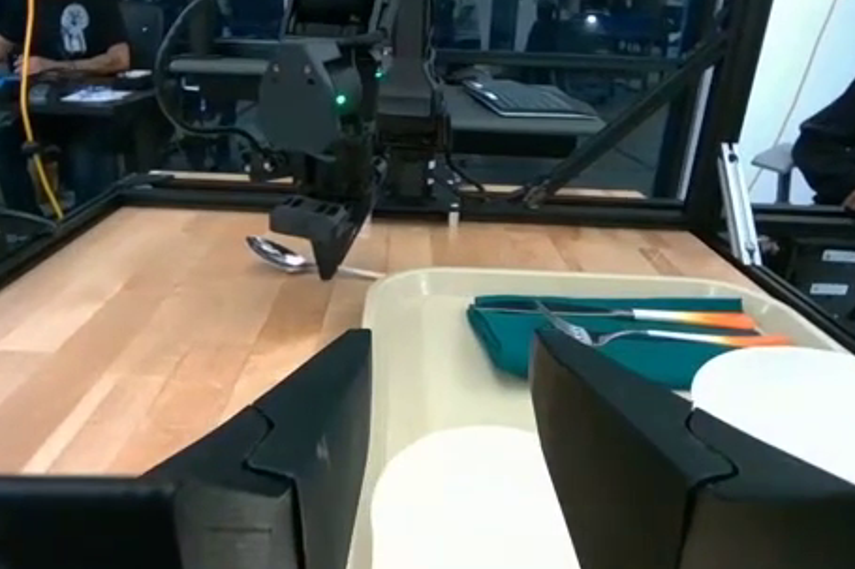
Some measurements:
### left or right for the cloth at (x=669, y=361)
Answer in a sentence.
Horizontally, the cloth at (x=669, y=361) is offset from the gripper to the right.

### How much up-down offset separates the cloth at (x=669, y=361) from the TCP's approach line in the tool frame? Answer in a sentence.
In the tool frame, the up-or-down offset from the tool line to the cloth at (x=669, y=361) is 0.178 m down.

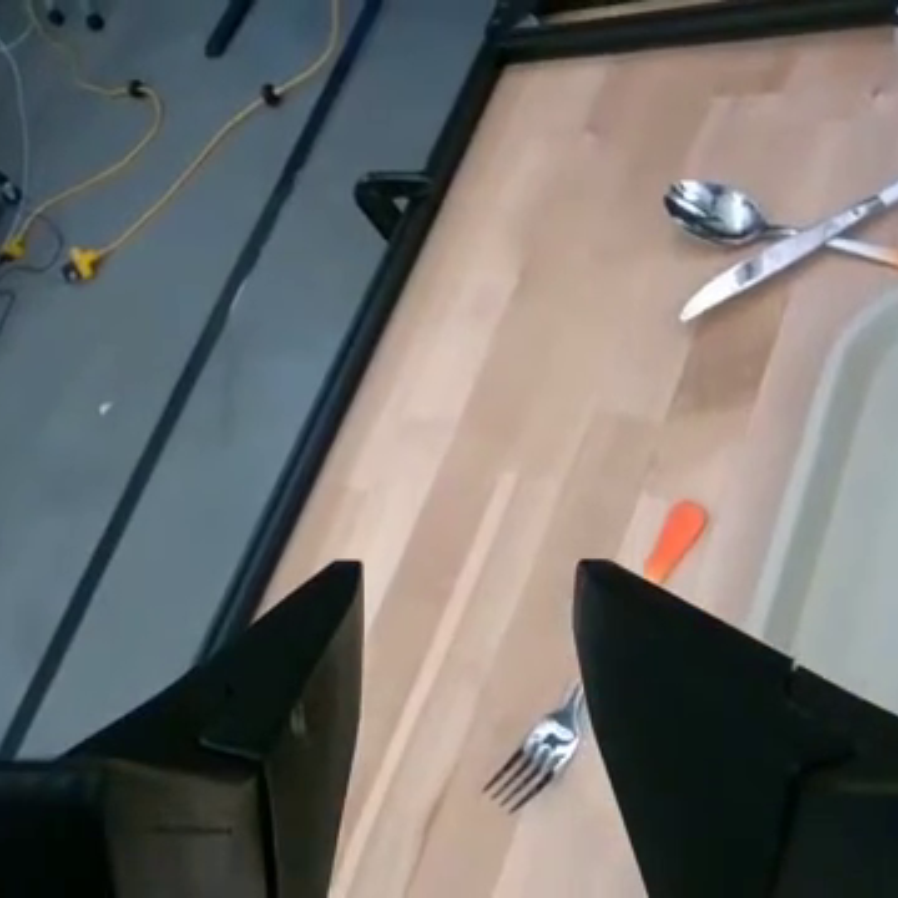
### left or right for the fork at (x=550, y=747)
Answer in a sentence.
Horizontally, the fork at (x=550, y=747) is offset from the gripper to the right.

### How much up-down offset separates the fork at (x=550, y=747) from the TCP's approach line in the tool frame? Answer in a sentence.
In the tool frame, the up-or-down offset from the tool line to the fork at (x=550, y=747) is 0.254 m down.

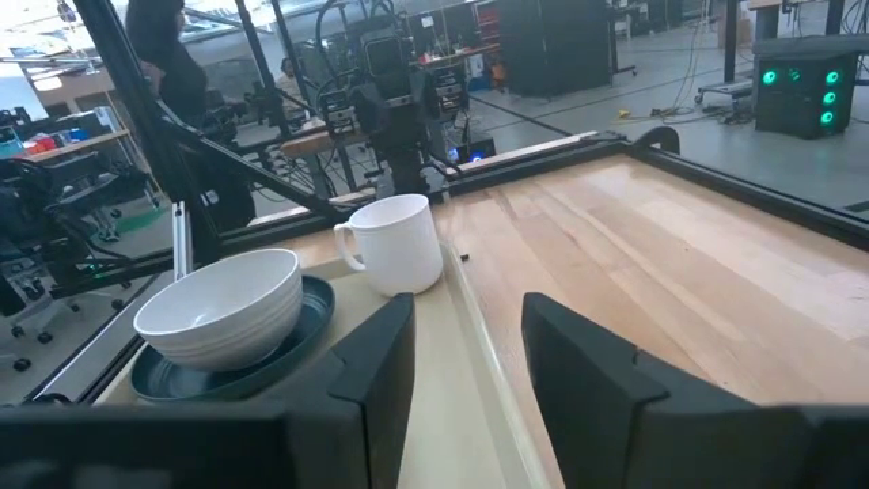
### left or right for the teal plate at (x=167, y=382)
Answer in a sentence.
Horizontally, the teal plate is offset from the gripper to the left.

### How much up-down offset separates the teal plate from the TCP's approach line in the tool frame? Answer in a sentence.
In the tool frame, the up-or-down offset from the tool line to the teal plate is 0.214 m down.

